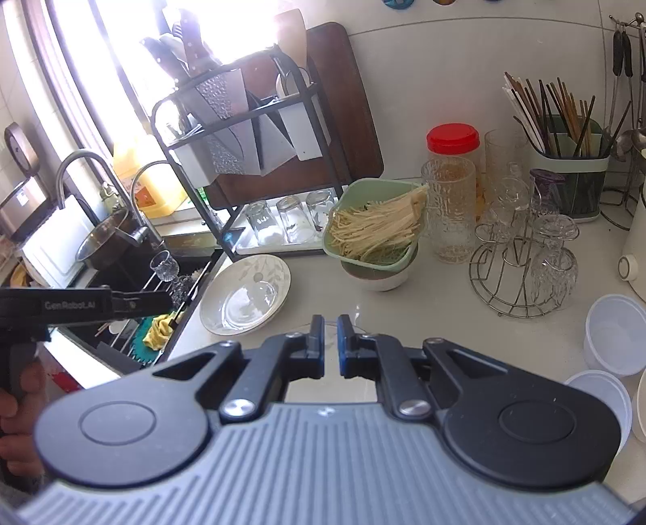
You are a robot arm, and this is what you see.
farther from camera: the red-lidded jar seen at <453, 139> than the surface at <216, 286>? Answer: no
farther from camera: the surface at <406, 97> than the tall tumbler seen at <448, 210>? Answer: yes
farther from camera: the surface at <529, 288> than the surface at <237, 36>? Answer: no
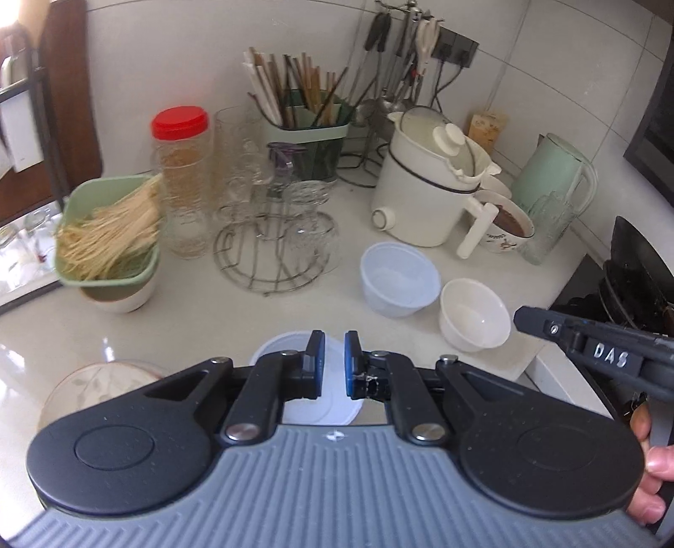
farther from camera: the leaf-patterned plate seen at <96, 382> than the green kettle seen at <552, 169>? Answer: no
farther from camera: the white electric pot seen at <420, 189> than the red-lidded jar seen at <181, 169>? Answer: yes
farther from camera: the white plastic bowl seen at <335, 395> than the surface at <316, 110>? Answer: no
